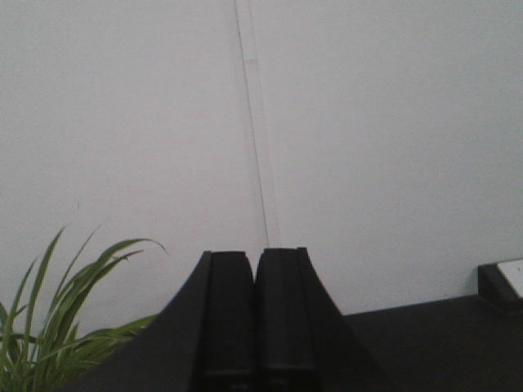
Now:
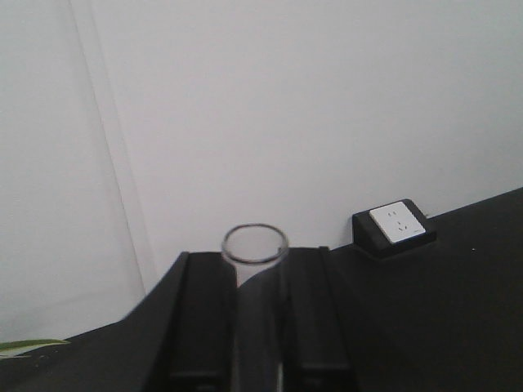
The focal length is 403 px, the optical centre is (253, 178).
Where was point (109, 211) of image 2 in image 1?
[257, 236]
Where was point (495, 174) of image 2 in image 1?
out of view
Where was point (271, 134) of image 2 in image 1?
[399, 182]
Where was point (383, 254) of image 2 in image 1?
[510, 307]
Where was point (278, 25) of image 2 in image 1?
[410, 89]
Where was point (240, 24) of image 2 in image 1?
[376, 89]
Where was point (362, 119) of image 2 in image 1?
[491, 173]
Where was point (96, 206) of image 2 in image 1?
[249, 230]
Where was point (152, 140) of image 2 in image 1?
[296, 181]
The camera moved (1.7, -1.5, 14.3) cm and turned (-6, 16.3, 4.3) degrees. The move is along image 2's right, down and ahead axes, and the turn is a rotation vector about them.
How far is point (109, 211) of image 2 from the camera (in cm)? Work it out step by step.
Match in image 1: (257, 236)
Lens distortion: small
With the camera's turn undone = (257, 236) rotated by (6, -16.3, -4.3) degrees = (143, 198)
Disparity in x = 143 − 109 = 34 px
Pixels from centre = 143 − 253 = -110 px
Depth = (focal length × move right − pixels from centre × move ahead) / disparity = (403 × 1.7 − (-110) × 14.3) / 34 = (685.1 − (-1573)) / 34 = 2258.1 / 34 = 66.4 cm
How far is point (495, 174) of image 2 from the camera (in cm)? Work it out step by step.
Match in image 1: out of view, so can't triangulate
Depth ≈ 100.0 cm
